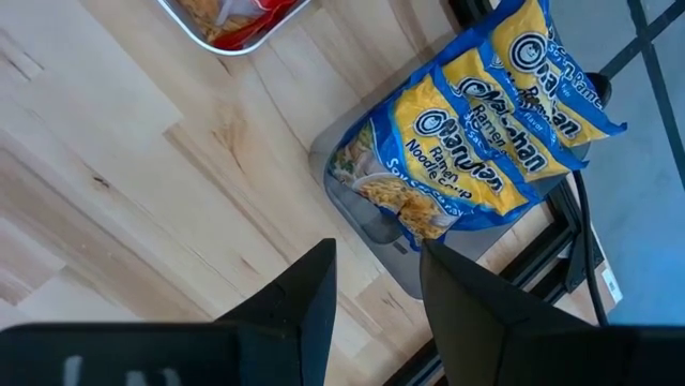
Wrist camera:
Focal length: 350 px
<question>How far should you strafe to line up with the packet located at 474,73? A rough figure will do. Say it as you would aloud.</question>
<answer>Right seven centimetres</answer>
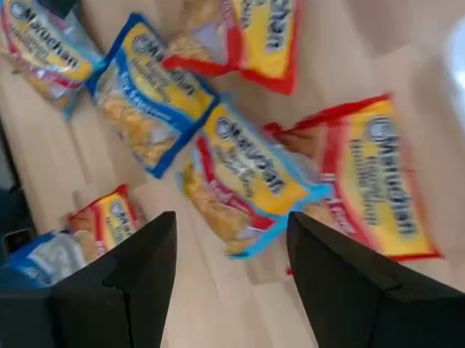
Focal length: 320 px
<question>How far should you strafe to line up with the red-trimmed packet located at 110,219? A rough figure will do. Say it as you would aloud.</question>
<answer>Left twelve centimetres</answer>
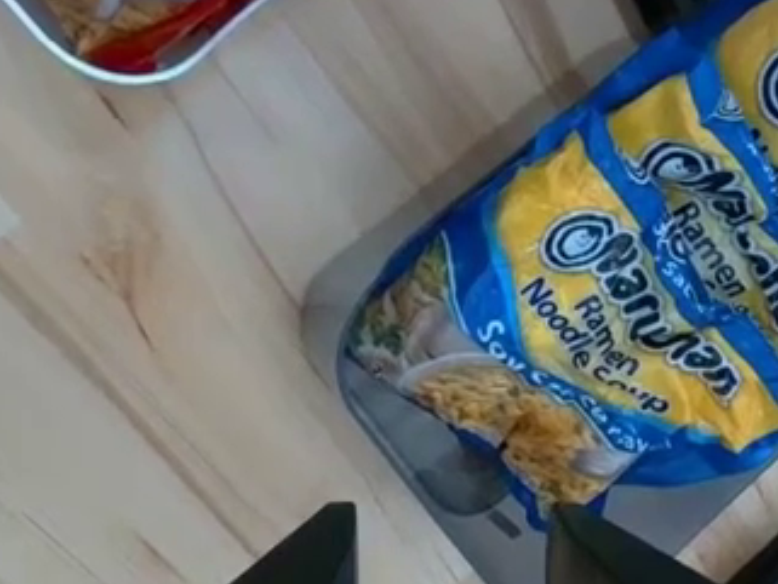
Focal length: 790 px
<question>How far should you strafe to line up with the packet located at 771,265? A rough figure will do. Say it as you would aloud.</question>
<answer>Right eleven centimetres</answer>
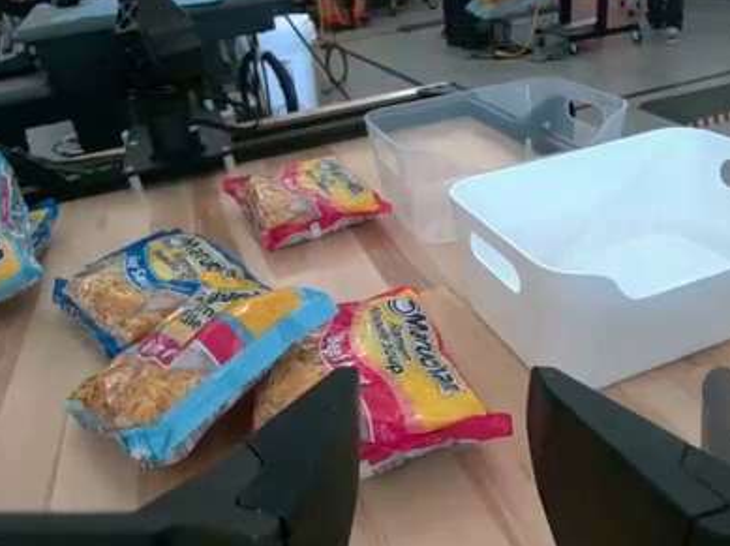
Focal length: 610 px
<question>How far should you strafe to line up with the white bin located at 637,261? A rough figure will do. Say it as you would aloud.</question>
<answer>Right seventeen centimetres</answer>
